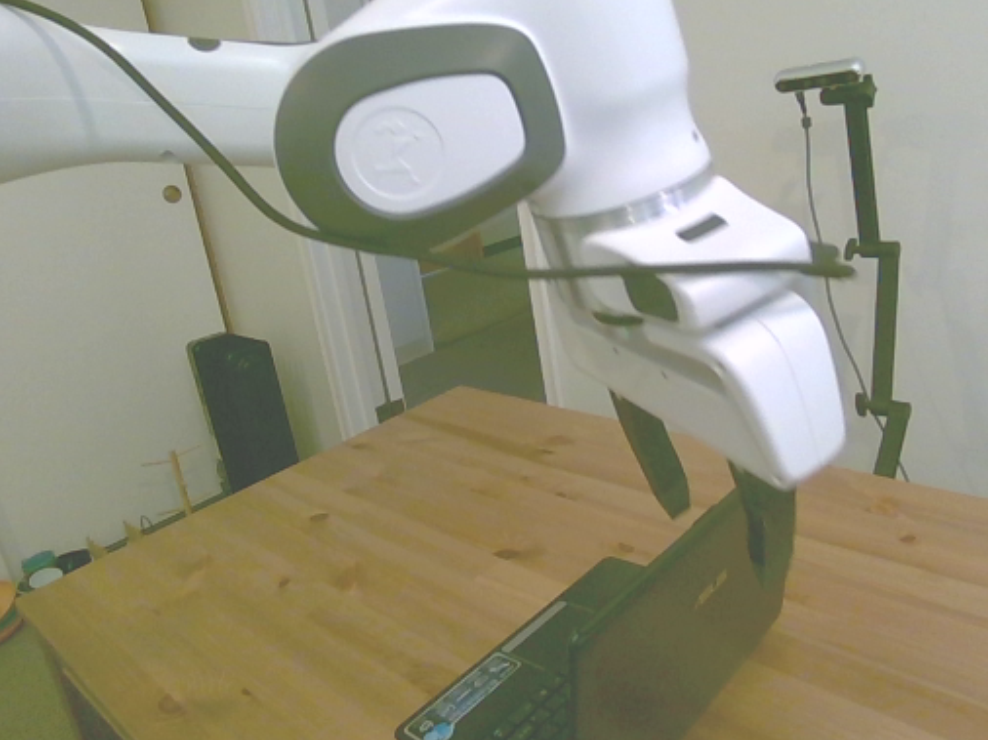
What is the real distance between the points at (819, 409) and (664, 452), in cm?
16.1
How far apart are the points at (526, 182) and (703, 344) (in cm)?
9.4
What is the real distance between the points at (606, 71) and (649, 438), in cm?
22.6
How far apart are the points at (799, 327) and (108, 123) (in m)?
0.326
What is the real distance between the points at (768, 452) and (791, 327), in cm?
5.0
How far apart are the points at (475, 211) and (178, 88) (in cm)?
18.0
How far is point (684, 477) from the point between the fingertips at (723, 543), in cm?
4.6
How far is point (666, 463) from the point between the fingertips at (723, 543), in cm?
5.5
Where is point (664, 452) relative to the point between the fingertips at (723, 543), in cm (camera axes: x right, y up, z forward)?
-3.1, 4.8, 1.9
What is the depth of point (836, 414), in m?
0.308
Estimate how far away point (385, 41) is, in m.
0.275
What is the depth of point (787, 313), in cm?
30.1
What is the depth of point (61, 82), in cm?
33.7
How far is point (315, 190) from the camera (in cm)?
28.6
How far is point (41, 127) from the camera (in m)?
0.334
